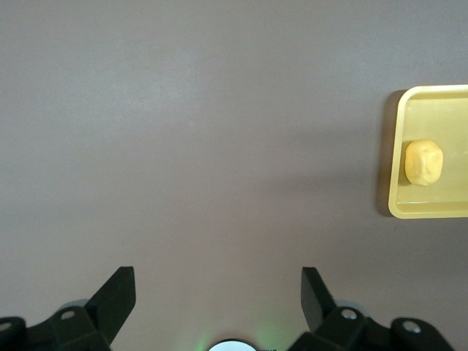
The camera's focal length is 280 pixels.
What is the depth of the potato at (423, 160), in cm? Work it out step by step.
Actual size ≈ 8.9 cm
Endpoints: (423, 140), (423, 186)
Apparent size = 186 − 140 = 46 px
Distance = focal length × actual size ÷ apparent size = 280 × 8.9 ÷ 46 = 54.2 cm
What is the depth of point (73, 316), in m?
0.103
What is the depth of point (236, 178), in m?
0.585
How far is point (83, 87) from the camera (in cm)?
54.5
